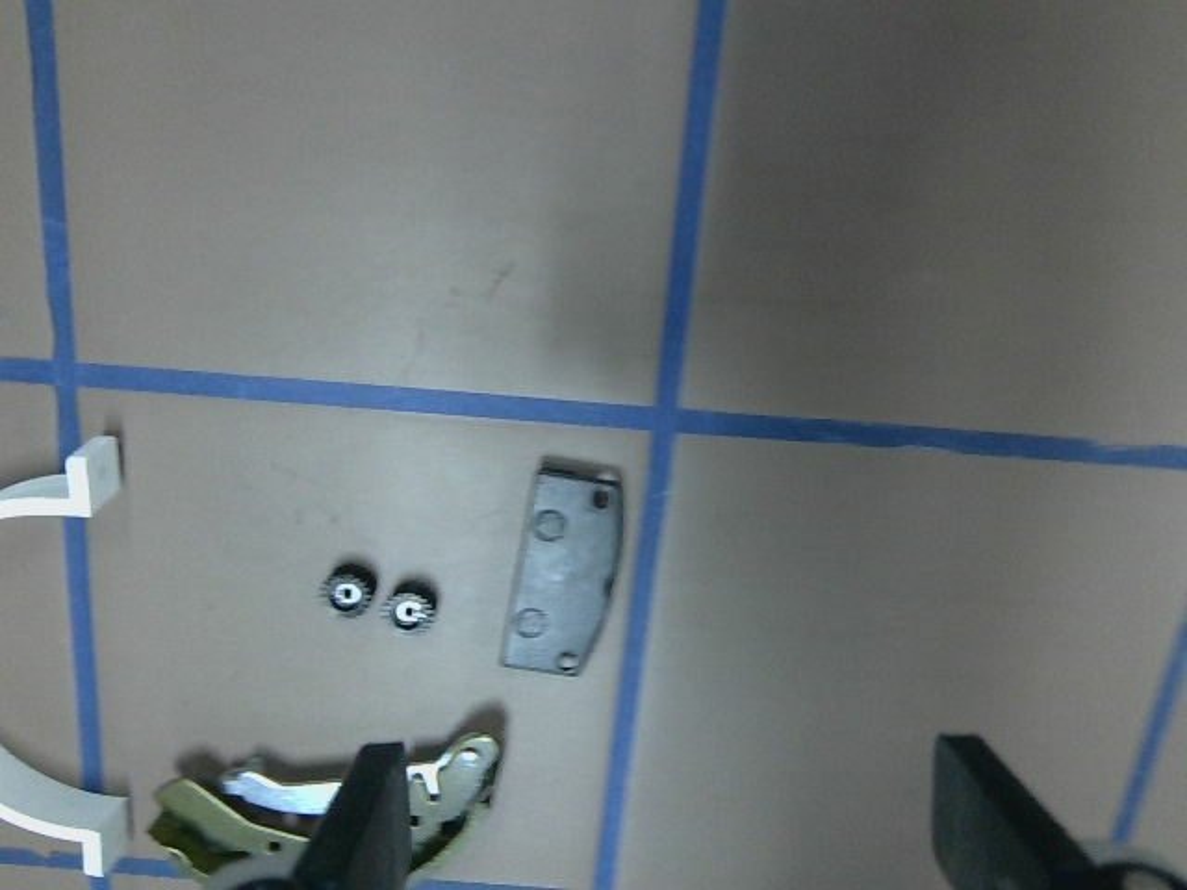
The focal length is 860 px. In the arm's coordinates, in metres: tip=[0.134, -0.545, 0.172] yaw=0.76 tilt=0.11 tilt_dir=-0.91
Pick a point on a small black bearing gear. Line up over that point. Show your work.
Small black bearing gear: at (347, 588)
Spot straight below the gripper: (636, 478)
Offset right in the image ≈ -0.123 m
Offset up in the image ≈ -0.046 m
Image right, in the arm's axes = (cos(yaw), sin(yaw)) = (cos(0.76), sin(0.76)) = (0.725, 0.689)
Image up, in the arm's axes = (-sin(yaw), cos(yaw)) = (-0.689, 0.725)
Move = offset right × image right + offset up × image up = -0.123 × (0.725, 0.689) + (-0.046) × (-0.689, 0.725) = (-0.057, -0.118) m
New position = tip + move = (0.134, -0.545) + (-0.057, -0.118) = (0.077, -0.663) m
Length of the move = √((-0.057)² + (-0.118)²) = 0.131 m
Lined up before the move (within 0.02 m)? 0.131 ≥ 0.02, so no
